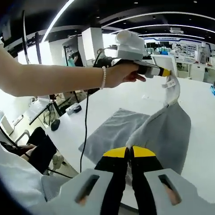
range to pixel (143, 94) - 65.3 cm.
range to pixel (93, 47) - 381.0 cm.
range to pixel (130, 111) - 51.7 cm.
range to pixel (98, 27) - 351.2 cm.
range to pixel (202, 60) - 160.3 cm.
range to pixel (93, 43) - 371.7 cm.
